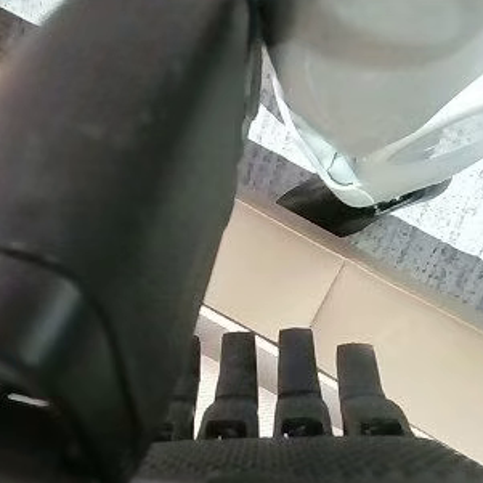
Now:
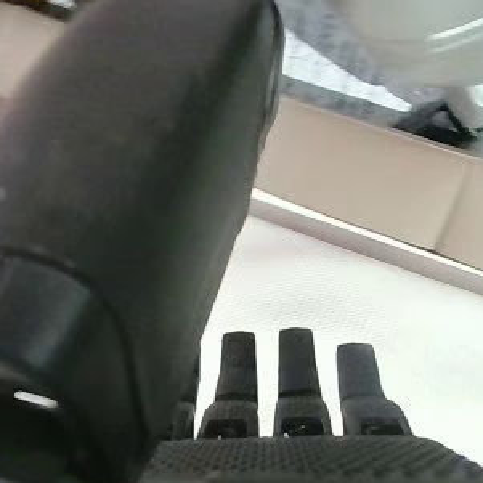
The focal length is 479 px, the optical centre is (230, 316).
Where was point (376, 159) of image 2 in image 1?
[251, 243]
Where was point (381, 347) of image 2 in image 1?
hidden
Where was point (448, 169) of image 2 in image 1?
[323, 267]
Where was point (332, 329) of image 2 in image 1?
hidden
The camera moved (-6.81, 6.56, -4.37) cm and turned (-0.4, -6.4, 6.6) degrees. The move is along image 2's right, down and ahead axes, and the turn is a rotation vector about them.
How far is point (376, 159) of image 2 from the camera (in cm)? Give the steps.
In image 1: (251, 243)
Lens distortion: small
Corrected for the turn = (251, 243) rotated by (0.4, 6.4, -6.6) degrees = (296, 234)
Parallax in x = 296 - 376 = -80 px
Pixels from centre = 296 - 230 = 66 px
Depth = (focal length · move right - pixels from centre · move ahead) / parallax = (479 · (-6.81) - 66 · (-4.37)) / (-80) = (-3261.99 - (-288.42)) / (-80) = -2973.57 / (-80) = 37.2 cm
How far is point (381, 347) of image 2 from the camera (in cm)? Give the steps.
In image 1: hidden, so can't triangulate
Depth by eye ≈ 28.4 cm
